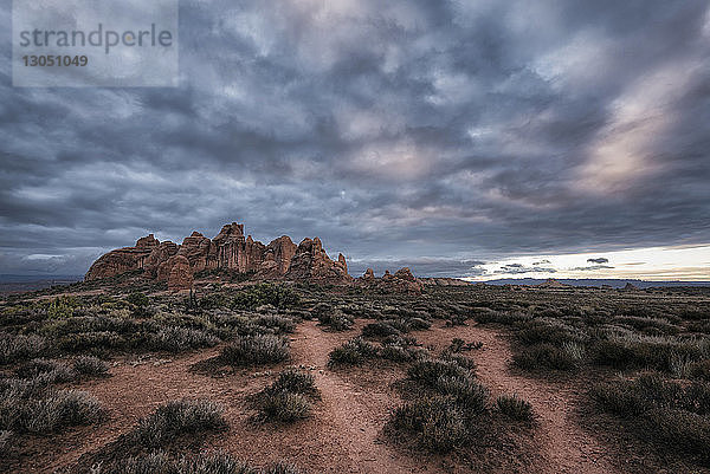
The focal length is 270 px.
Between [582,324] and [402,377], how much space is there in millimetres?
10598

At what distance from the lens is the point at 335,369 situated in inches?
313

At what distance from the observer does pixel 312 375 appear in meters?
7.35

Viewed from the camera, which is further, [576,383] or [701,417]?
[576,383]

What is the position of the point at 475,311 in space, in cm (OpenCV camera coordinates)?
(833, 517, 1880)

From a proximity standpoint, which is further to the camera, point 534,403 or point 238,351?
point 238,351

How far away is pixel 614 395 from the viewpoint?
5363 mm

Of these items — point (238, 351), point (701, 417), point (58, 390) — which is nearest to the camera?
point (701, 417)

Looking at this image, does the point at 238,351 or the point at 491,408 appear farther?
the point at 238,351

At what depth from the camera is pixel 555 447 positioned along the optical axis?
15.0 feet

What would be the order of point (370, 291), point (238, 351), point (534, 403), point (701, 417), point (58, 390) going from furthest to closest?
point (370, 291)
point (238, 351)
point (534, 403)
point (58, 390)
point (701, 417)

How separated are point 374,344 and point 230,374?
5.31 metres

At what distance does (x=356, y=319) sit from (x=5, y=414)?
13.9 m

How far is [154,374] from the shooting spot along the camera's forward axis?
6.82 m

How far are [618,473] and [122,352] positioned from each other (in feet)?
37.2

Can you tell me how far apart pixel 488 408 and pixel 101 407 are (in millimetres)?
7296

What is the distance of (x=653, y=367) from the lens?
7051mm

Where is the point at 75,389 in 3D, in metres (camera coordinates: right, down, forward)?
(-5.60, 3.06, 5.43)

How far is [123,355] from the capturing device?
784 cm

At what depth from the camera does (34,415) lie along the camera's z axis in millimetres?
4082

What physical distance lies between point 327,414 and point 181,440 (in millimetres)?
2532

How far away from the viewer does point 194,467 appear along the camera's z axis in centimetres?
332

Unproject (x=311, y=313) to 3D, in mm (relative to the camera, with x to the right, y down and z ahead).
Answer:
(-2808, 5000, 17625)
